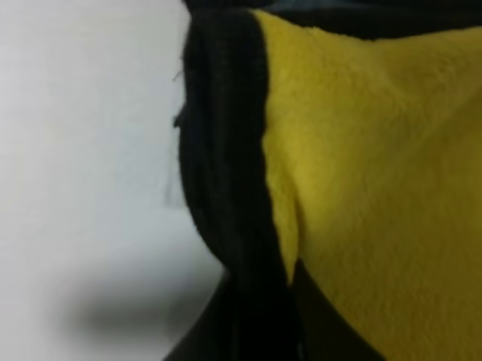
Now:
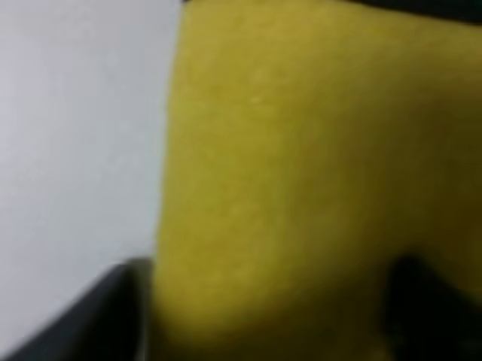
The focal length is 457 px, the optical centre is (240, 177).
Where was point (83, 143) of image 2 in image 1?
[45, 240]
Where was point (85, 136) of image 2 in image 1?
[46, 234]
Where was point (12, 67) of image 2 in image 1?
out of view
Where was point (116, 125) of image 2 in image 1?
[73, 221]
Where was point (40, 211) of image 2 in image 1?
[14, 302]
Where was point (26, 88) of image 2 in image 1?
out of view
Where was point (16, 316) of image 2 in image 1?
out of view
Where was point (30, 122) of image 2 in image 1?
out of view
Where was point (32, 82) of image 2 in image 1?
out of view
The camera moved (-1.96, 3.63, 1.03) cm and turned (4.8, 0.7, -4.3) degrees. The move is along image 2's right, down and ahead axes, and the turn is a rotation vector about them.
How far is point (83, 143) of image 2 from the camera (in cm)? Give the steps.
Match in image 1: (45, 240)
Lens distortion: small
With the camera's turn undone = (45, 240) rotated by (-4.8, -0.7, 4.3) degrees = (30, 265)
Disparity in y = 265 - 143 = 122 px
Pixels from centre = 265 - 177 = 88 px
Depth = (focal length * move down - pixels from centre * move ahead) / disparity = (457 * 3.63 - 88 * 1.03) / 122 = (1658.91 - 90.64) / 122 = 1568.27 / 122 = 12.9 cm
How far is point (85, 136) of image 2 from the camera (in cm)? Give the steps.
Match in image 1: (46, 234)
Lens distortion: small
With the camera's turn undone = (46, 234) rotated by (-4.8, -0.7, 4.3) degrees = (32, 258)
Disparity in y = 258 - 136 = 122 px
Pixels from centre = 258 - 177 = 81 px
Depth = (focal length * move down - pixels from centre * move ahead) / disparity = (457 * 3.63 - 81 * 1.03) / 122 = (1658.91 - 83.43) / 122 = 1575.48 / 122 = 12.9 cm
